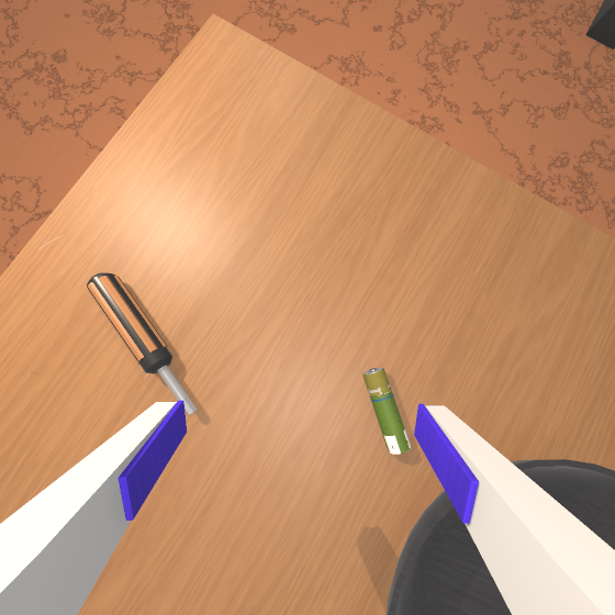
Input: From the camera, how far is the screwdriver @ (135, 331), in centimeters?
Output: About 16.2 centimeters
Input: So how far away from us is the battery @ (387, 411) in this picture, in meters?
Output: About 0.163 meters
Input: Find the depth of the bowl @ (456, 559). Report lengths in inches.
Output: About 6.4 inches
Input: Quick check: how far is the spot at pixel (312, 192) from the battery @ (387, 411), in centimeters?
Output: About 15.8 centimeters
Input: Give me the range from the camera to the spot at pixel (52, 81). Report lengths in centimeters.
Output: About 102.2 centimeters
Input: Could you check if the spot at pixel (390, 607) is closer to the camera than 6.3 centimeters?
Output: No
